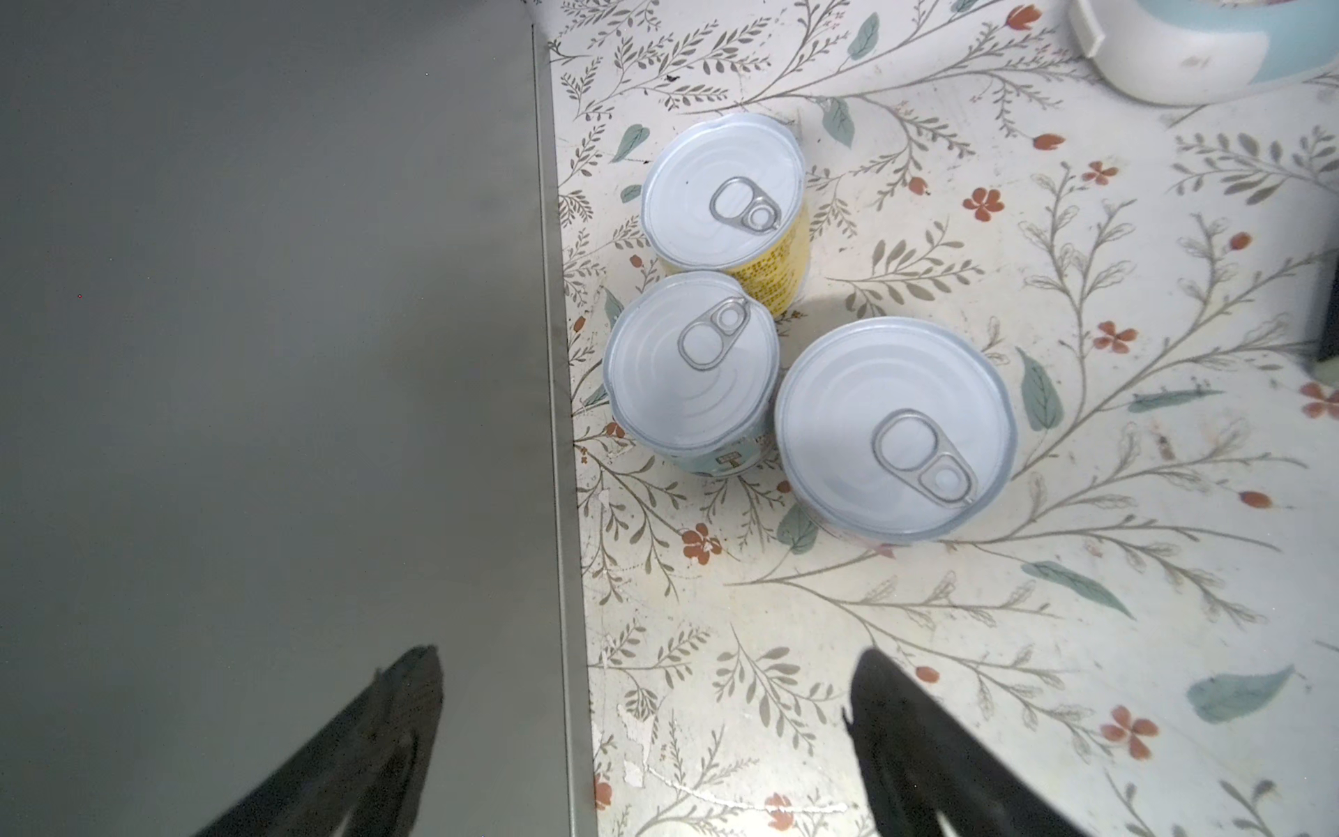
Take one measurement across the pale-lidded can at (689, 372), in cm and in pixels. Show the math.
True size ≈ 7.4 cm
Edges: (603, 366), (777, 379)
Size in the image = √((777 − 603)² + (379 − 366)²) = 174 px
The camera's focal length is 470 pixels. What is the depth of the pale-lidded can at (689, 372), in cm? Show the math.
Depth = focal length × true size ÷ size in the image = 470 × 7.4 ÷ 174 = 20.0 cm
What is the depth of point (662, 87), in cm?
32.1
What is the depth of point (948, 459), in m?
0.154
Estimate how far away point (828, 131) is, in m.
0.268
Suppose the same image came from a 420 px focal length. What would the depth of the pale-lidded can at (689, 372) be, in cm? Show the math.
Depth = focal length × true size ÷ size in the image = 420 × 7.4 ÷ 174 = 17.9 cm
